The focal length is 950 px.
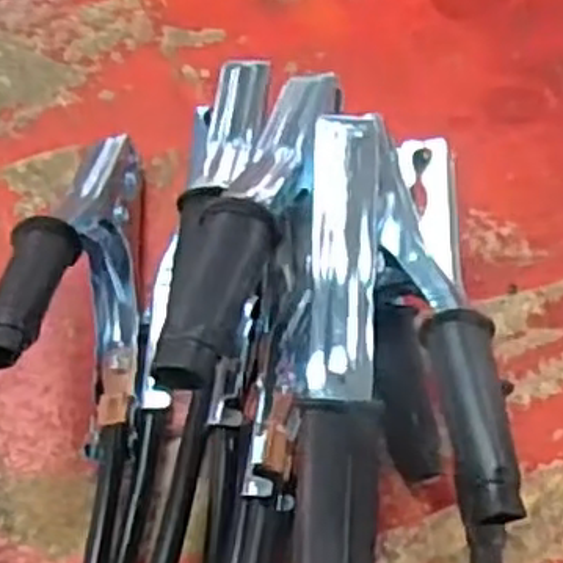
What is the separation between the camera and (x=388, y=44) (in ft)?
1.488

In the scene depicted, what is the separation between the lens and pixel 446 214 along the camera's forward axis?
33.1cm

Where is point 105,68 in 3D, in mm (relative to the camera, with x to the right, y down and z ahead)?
(-82, -99, 439)

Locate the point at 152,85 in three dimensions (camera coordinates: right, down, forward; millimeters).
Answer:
(-59, -90, 435)

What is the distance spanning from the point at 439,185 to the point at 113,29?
0.198 meters

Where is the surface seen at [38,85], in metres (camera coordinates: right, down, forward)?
(-0.112, -0.090, 0.433)

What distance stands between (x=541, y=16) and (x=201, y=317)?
0.284 m

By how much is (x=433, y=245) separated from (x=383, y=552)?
0.107 metres

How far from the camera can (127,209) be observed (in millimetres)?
386

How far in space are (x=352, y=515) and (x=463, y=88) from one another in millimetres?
256

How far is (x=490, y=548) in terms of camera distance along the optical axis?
0.967 ft

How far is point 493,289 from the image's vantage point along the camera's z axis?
1.259ft

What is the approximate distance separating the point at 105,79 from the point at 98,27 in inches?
1.28

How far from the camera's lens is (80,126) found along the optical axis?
42.4cm

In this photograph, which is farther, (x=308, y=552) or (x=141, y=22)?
(x=141, y=22)

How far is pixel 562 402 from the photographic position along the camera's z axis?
0.359 m

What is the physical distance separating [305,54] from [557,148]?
4.76 inches

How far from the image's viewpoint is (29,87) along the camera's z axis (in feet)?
1.418

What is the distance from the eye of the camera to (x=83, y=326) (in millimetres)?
374
